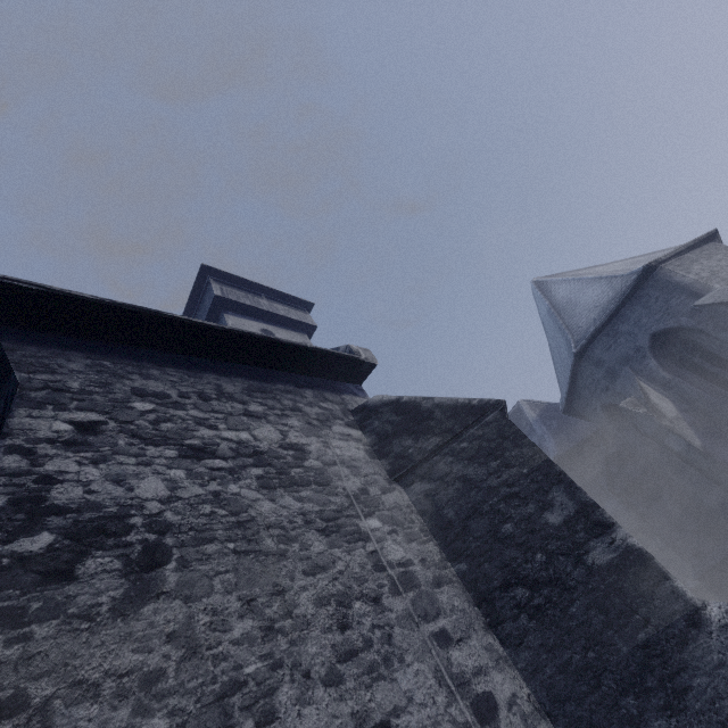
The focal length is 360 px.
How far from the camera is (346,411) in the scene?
539 centimetres

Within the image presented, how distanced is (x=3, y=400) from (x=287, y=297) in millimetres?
11990

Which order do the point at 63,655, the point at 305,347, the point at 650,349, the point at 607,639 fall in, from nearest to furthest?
the point at 63,655 → the point at 607,639 → the point at 305,347 → the point at 650,349

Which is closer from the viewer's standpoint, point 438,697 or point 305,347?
point 438,697

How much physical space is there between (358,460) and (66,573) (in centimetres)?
292

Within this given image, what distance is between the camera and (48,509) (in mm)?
2408

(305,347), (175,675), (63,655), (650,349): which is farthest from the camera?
(650,349)

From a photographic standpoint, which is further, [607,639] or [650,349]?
[650,349]

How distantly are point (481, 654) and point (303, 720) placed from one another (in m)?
1.69

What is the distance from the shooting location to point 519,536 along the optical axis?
3.67 m

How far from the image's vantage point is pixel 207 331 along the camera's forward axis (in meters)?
4.49

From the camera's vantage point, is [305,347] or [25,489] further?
[305,347]

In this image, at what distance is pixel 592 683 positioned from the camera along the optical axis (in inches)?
115

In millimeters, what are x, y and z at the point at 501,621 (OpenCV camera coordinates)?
(1261, 2371, 3350)

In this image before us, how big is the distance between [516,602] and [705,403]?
842 cm

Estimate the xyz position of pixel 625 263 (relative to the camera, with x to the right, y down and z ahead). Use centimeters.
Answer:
(853, -329, 1189)

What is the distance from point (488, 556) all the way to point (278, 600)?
2.17 meters

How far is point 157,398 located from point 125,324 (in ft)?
3.29

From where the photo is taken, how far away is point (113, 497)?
8.78 feet

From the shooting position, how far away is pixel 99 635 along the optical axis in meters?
2.01

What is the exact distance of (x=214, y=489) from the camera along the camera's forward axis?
3.15 metres

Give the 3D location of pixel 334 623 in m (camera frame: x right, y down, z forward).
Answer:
(-0.21, 1.92, 2.70)

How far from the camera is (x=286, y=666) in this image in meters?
2.32
